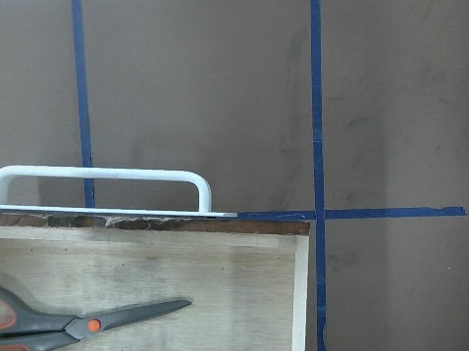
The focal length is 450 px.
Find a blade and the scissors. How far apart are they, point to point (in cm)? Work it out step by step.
Blade: at (80, 327), depth ~ 35.7 cm
Scissors: at (22, 334), depth ~ 35.8 cm
Gap in the image plane ~ 4.8 cm
Depth gap = 35.8 - 35.7 = 0.1 cm
Straight-line distance = sqrt(gap in the image plane**2 + depth gap**2) = sqrt(4.8**2 + 0.1**2) = 4.8 cm
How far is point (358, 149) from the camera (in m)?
0.473
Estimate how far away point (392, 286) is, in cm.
49.0
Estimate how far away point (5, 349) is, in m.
0.362
